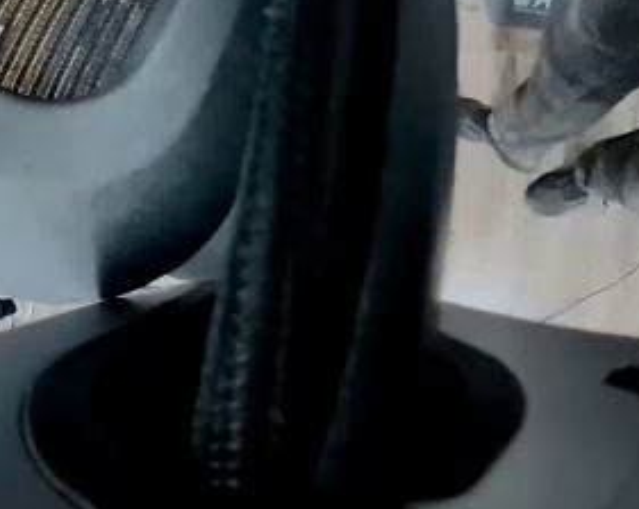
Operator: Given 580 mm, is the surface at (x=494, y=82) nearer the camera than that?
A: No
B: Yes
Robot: A
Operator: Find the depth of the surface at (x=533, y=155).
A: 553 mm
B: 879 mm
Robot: B
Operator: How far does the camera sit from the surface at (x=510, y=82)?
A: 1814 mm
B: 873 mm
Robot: B
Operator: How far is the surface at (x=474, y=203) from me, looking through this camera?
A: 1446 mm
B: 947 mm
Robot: B
